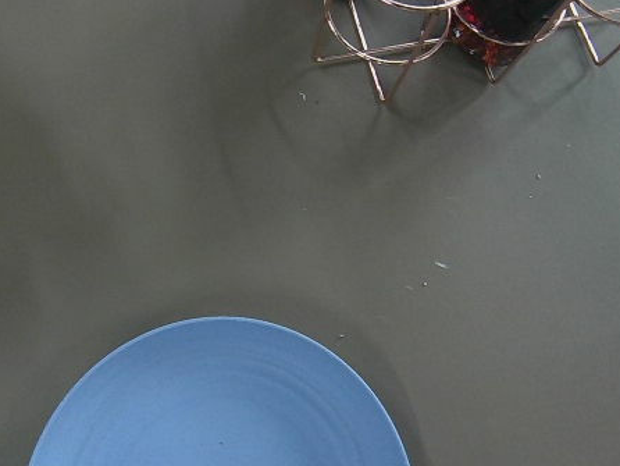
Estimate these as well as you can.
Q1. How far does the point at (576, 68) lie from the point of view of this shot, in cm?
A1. Around 51.7 cm.

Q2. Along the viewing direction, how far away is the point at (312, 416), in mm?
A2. Around 405 mm.

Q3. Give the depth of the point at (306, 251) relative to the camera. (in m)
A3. Around 0.442 m.

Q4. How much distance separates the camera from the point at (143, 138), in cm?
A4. Around 44.7 cm.

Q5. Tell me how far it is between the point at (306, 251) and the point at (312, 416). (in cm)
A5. Around 10.9 cm.

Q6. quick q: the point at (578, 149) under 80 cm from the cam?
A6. Yes.

